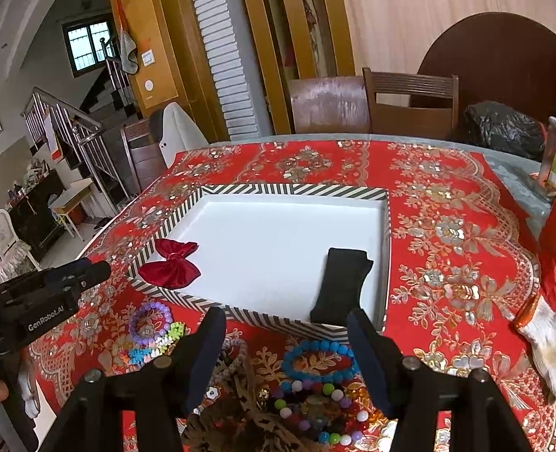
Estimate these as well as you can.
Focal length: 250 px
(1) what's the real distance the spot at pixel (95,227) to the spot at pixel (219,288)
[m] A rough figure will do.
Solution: 2.77
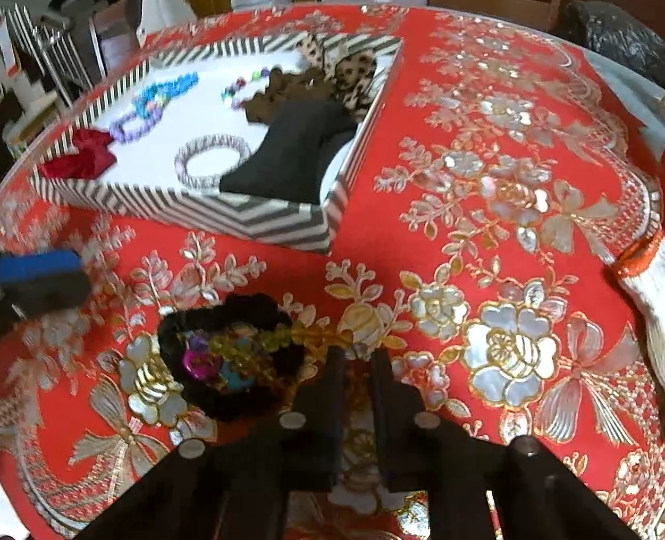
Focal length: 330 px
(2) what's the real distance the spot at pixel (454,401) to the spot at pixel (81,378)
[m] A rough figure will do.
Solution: 0.20
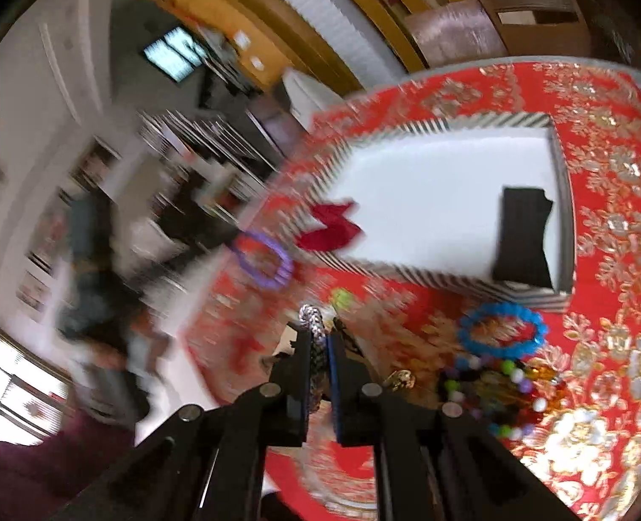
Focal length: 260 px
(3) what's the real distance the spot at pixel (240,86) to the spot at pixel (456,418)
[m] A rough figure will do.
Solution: 4.18
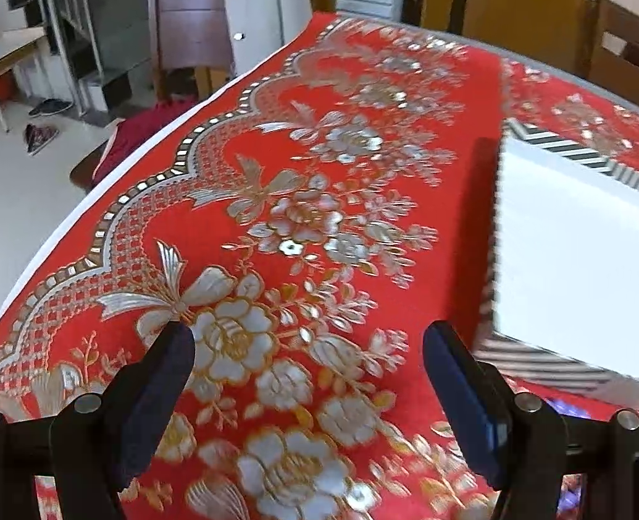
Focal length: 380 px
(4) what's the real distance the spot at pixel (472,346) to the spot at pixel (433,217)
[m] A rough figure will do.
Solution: 0.11
